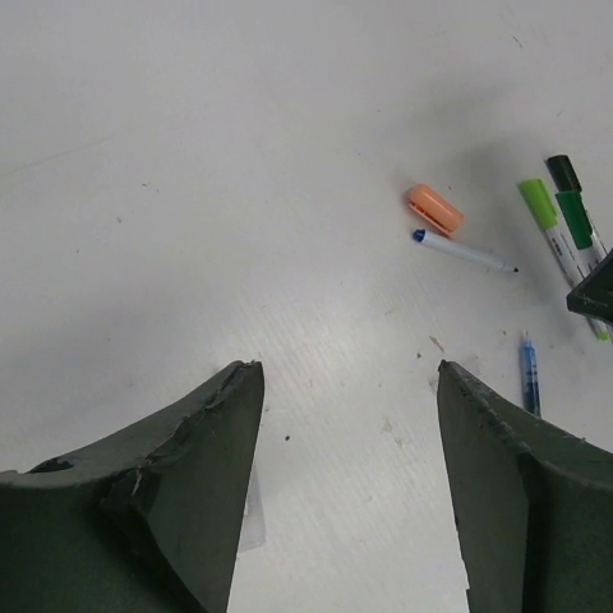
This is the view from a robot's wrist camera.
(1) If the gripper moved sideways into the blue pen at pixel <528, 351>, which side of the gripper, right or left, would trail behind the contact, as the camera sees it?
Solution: left
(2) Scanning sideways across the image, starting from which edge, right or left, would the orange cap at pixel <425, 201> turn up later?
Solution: left
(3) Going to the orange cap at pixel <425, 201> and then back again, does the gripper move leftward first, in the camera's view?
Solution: no
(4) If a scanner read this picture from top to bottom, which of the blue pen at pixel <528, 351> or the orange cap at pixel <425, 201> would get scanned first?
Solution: the orange cap
